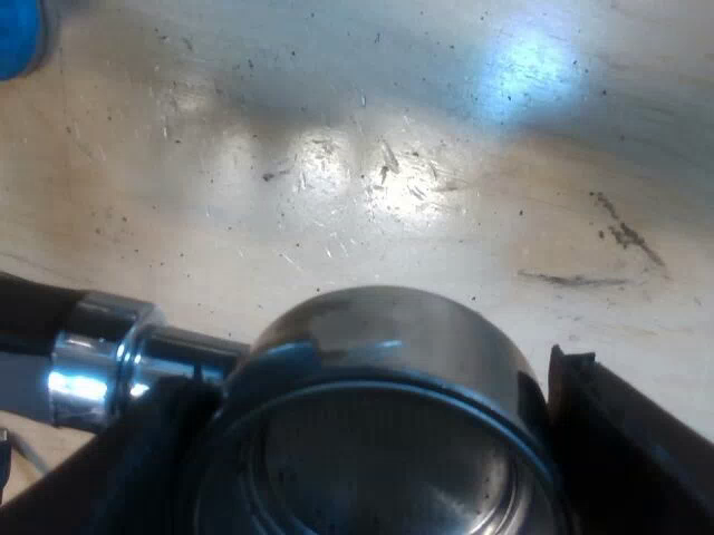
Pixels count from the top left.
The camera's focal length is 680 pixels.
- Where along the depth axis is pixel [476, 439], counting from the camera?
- Roughly 11.5 centimetres
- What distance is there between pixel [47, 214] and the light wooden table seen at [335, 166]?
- Roughly 14.6 centimetres
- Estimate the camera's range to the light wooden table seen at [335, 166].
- Roughly 25.7 centimetres
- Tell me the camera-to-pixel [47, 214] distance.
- Roughly 31.3 centimetres
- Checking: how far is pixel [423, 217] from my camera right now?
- Roughly 25.2 centimetres
